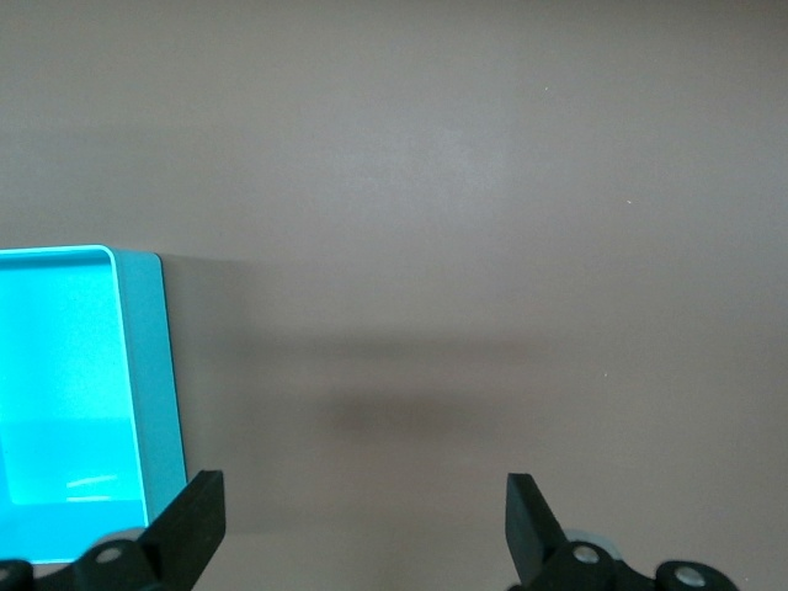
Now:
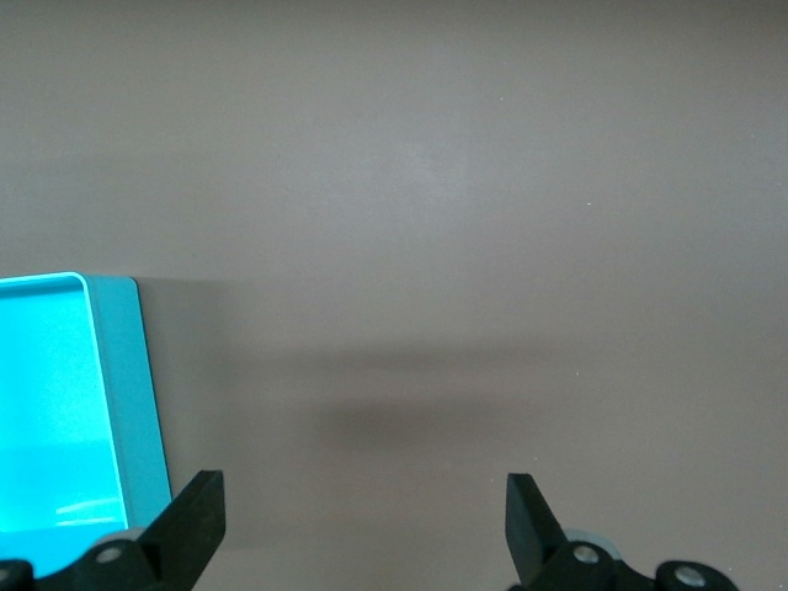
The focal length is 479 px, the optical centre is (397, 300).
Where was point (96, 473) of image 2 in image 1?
[111, 450]
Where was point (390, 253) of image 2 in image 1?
[422, 242]
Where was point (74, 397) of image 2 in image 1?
[92, 372]
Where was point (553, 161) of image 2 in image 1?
[595, 157]
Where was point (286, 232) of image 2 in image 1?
[316, 215]
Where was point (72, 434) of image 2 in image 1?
[88, 409]
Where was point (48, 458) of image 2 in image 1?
[64, 432]
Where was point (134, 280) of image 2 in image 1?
[159, 256]
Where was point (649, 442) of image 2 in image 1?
[674, 449]
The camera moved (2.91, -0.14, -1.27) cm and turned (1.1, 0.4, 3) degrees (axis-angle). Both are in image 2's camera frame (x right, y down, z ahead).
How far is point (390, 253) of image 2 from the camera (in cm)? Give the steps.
Same point in image 1: (422, 242)
Lens distortion: small
With the camera's turn undone = (422, 242) rotated by (-1.1, -0.4, -3) degrees = (416, 250)
Shift in x = 416 − 390 = 26 px
Pixels from centre = 416 − 397 = 19 px
Depth = (focal length × move right − pixels from centre × move ahead) ÷ shift = (479 × 2.91 − 19 × (-1.27)) ÷ 26 = (1393.89 − (-24.13)) ÷ 26 = 1418.02 ÷ 26 = 54.5 cm
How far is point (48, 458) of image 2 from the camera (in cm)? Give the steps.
Same point in image 1: (64, 432)
Lens distortion: small
With the camera's turn undone = (64, 432) rotated by (-1.1, -0.4, -3) degrees = (65, 460)
Shift in x = 65 − 48 = 17 px
Pixels from centre = 65 − 397 = -332 px
Depth = (focal length × move right − pixels from centre × move ahead) ÷ shift = (479 × 2.91 − (-332) × (-1.27)) ÷ 17 = (1393.89 − 421.64) ÷ 17 = 972.25 ÷ 17 = 57.2 cm
